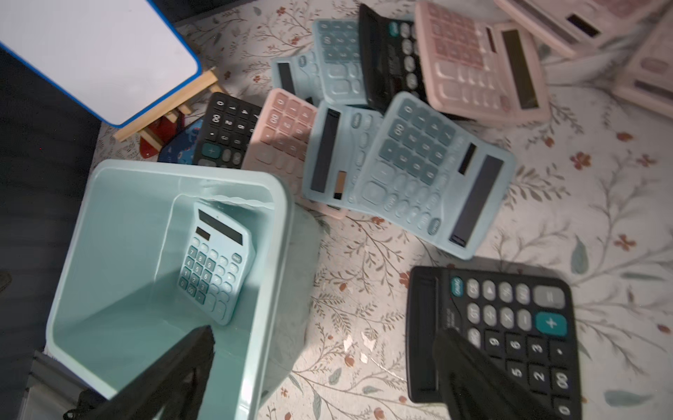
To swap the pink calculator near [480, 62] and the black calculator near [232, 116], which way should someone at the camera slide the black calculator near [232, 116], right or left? Right.
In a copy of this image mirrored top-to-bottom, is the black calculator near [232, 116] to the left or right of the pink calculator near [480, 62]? Left.
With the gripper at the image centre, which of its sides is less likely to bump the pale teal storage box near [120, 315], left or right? Right.
